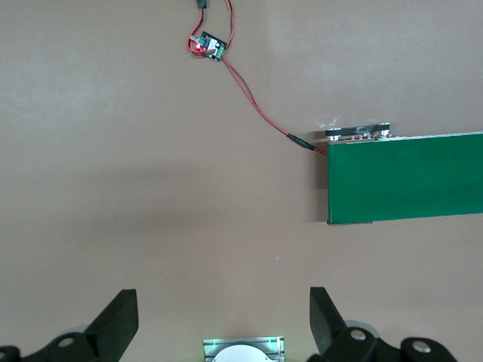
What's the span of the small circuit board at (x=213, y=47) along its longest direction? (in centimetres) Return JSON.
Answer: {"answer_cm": 5.2}
